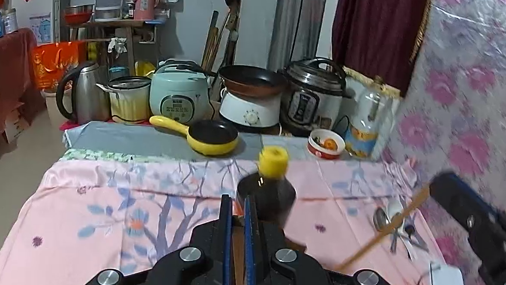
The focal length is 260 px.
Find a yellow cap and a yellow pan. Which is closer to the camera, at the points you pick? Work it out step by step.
Yellow cap: at (273, 159), depth: about 29.7 cm
Yellow pan: at (211, 137), depth: about 76.9 cm
Depths: 29.7 < 76.9
Closer: yellow cap
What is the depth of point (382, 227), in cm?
54.9
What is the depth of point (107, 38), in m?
1.816
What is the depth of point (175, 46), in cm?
231.2
